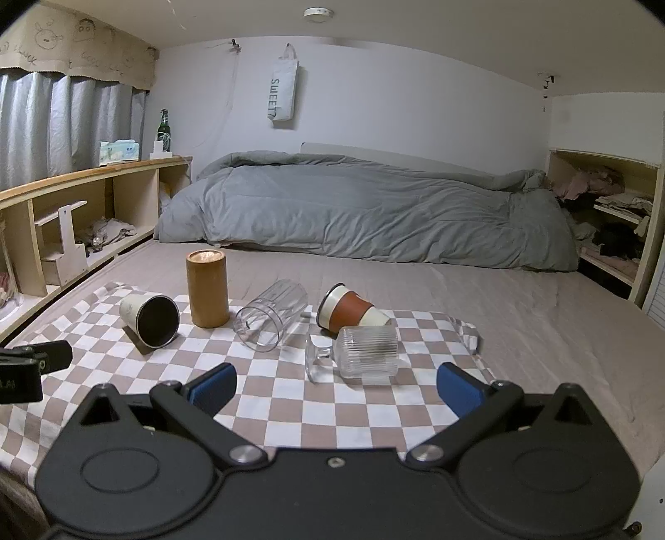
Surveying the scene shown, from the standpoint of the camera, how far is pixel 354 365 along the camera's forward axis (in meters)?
0.397

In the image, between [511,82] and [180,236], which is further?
[511,82]

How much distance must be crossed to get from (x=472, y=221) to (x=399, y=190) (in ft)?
1.090

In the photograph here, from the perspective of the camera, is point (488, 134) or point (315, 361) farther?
point (488, 134)

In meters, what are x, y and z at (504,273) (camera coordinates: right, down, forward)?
(0.649, -0.062, 1.100)

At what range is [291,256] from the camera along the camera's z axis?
107.2cm

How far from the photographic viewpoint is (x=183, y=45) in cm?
105.2

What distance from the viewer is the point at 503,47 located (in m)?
0.892

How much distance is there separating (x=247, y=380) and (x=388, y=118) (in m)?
1.347

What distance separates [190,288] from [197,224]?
26.17 inches

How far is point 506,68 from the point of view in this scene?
1.086 metres

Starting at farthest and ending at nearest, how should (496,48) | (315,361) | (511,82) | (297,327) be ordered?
1. (511,82)
2. (496,48)
3. (297,327)
4. (315,361)

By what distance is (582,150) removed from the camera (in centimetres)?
109.8

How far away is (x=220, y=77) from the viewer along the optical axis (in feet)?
3.788

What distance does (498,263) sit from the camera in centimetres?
114.5

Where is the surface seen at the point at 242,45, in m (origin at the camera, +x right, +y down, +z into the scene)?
(-0.468, -1.171, 1.093)

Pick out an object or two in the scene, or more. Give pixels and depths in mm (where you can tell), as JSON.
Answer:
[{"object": "ribbed stemmed glass", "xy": [362, 351]}, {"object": "checkered cloth", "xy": [270, 399], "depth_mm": 358}, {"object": "clear plastic mug", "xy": [270, 316]}, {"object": "brown cylinder cup", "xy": [207, 289], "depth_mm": 463}, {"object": "brown sleeve", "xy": [353, 312], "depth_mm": 470}, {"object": "cream metal cup", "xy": [148, 318], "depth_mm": 416}]

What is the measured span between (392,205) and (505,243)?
0.500m
